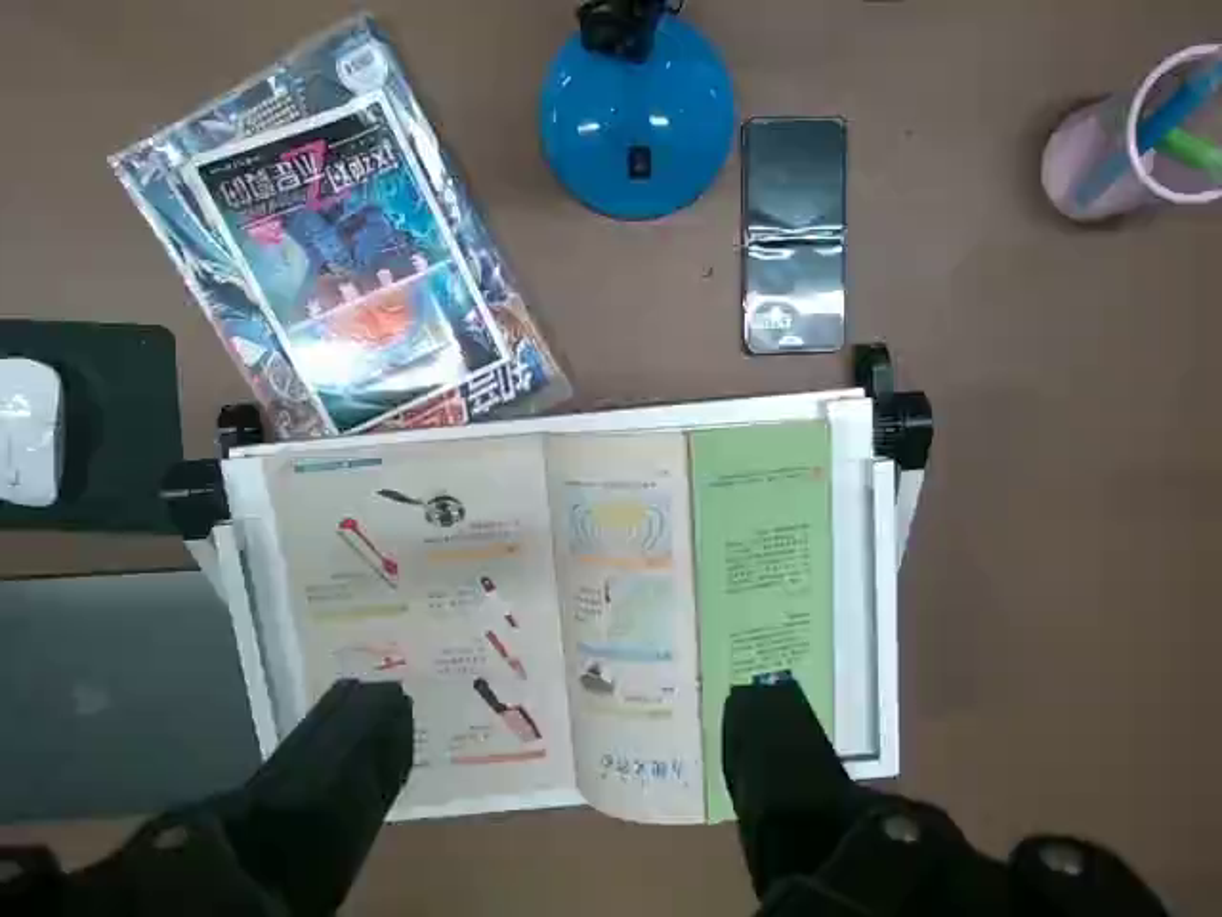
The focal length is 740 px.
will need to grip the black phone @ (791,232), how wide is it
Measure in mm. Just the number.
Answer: 77
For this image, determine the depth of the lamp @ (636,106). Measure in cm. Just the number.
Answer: 52.2
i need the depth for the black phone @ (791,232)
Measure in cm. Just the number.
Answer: 53.9
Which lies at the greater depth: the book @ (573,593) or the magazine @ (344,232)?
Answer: magazine
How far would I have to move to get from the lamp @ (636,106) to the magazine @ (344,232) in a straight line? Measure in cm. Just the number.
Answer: 22.5
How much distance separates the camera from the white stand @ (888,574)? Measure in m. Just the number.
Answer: 0.461
